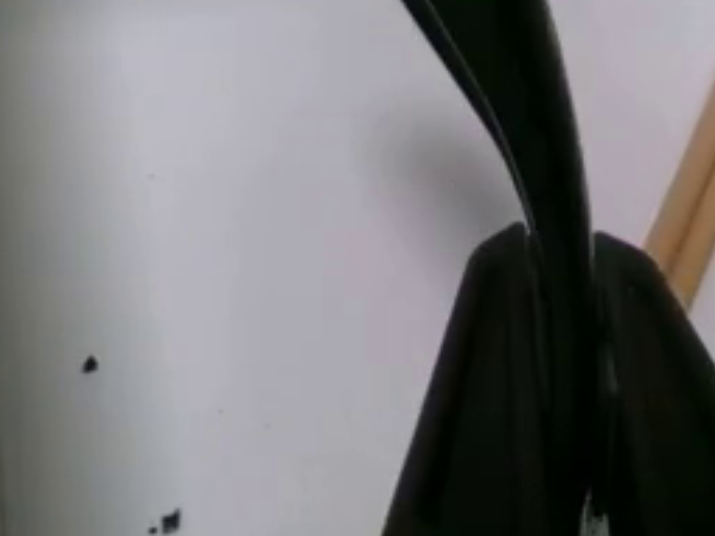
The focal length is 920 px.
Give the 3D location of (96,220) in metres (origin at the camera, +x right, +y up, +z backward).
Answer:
(-0.052, 0.010, -0.196)

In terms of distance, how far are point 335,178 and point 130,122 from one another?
1.78 inches

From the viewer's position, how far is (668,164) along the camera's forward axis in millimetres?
187

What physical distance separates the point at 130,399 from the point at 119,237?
0.034 m

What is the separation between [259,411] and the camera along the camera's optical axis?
18.0 centimetres

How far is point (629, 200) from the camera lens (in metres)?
0.185

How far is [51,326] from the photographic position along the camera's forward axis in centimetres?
19.1

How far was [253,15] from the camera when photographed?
20.6cm

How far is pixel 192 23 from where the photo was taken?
20.8 centimetres

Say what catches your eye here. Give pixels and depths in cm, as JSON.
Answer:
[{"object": "drawer", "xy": [169, 343], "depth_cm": 18.7}]

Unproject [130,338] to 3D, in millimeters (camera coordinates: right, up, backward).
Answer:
(-44, -14, -188)

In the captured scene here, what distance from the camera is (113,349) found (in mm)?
188

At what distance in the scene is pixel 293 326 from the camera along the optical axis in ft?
0.606

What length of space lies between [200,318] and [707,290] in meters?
0.102

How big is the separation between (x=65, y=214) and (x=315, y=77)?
0.058m
